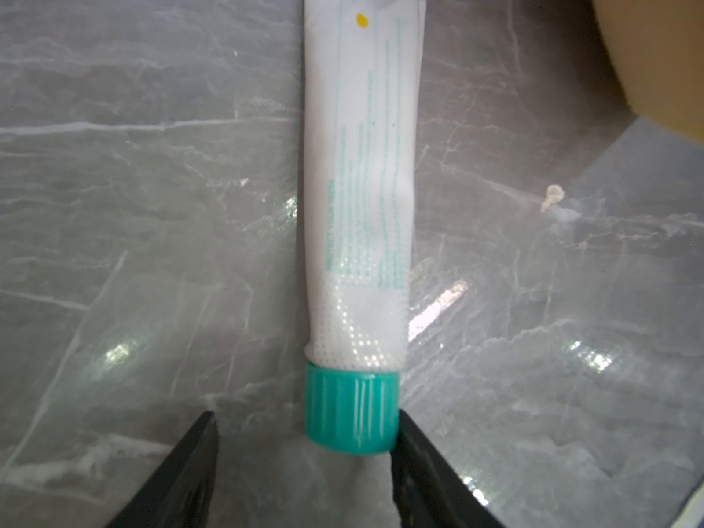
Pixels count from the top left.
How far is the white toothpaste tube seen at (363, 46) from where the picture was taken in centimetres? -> 11
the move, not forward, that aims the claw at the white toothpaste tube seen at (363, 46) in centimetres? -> right: 2, up: 10
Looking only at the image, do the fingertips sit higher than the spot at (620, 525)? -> yes
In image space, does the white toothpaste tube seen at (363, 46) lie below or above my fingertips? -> above
